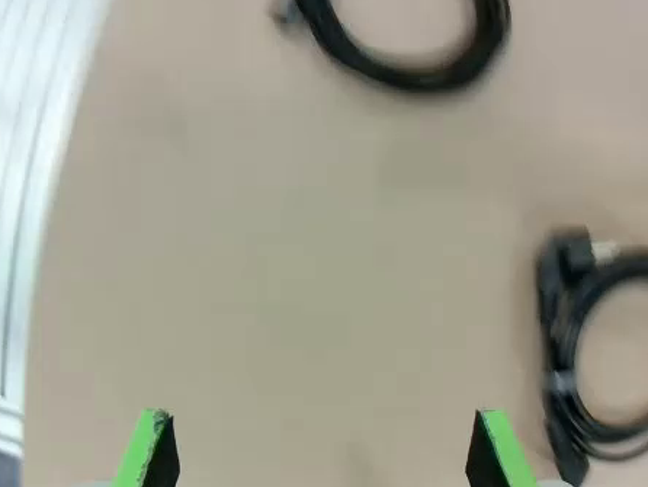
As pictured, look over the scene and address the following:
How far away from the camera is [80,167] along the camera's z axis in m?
0.324

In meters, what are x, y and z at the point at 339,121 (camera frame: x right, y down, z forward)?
(0.010, -0.078, 0.331)

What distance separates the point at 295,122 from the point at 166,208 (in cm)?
9.8

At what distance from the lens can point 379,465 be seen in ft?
1.035

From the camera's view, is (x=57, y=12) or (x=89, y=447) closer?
(x=89, y=447)

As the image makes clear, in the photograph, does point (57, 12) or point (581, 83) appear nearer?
point (581, 83)

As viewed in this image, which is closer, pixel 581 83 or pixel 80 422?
pixel 80 422

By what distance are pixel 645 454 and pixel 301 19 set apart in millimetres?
398

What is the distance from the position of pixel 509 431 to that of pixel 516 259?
22.6 centimetres

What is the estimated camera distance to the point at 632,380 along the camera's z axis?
325 mm

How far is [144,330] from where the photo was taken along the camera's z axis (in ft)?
1.038

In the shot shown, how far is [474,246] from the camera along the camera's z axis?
1.074 feet

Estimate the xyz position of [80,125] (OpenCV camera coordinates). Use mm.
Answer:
(-163, -83, 326)

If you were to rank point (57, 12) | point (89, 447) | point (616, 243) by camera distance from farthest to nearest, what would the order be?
point (57, 12), point (616, 243), point (89, 447)

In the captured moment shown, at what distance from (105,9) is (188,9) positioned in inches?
2.49

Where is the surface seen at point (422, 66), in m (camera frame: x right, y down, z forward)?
(0.065, -0.119, 0.336)

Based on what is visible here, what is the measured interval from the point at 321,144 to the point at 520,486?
26.0 cm

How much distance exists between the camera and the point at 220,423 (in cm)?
31.4

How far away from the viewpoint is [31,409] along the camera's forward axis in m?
0.309

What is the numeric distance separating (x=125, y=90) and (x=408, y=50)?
19.1 cm

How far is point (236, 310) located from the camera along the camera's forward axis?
319 millimetres

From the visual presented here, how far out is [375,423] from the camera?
0.317 meters

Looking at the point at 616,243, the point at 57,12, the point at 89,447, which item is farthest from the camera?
the point at 57,12
